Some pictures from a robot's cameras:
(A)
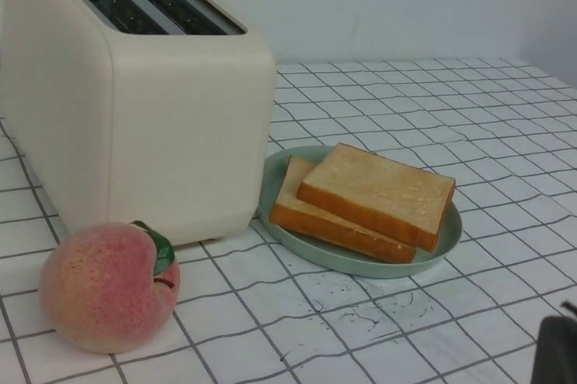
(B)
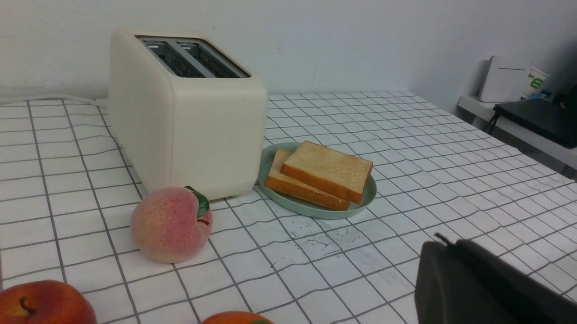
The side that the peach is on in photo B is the left.
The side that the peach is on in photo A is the left.
